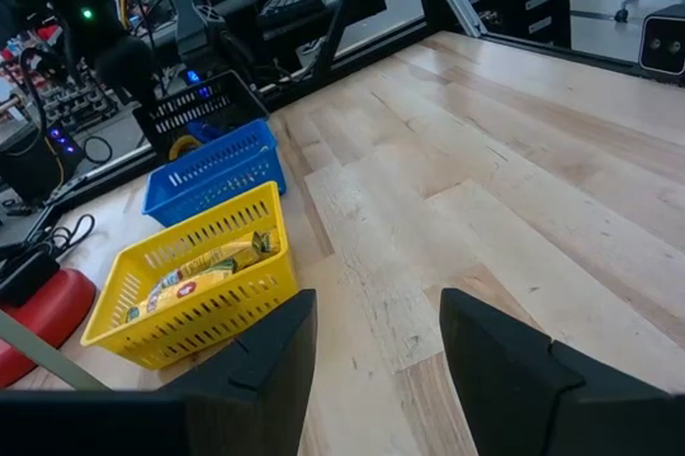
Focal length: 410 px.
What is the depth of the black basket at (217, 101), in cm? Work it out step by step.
Physical size ≈ 16.1 cm
Edges: (145, 133), (251, 93)
Apparent size = √((251 - 145)² + (133 - 93)²) = 113 px
Distance = focal length · physical size / apparent size = 410 · 16.1 / 113 = 58.4 cm
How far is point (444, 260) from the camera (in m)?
0.288
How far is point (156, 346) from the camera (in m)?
0.292
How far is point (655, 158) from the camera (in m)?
0.290
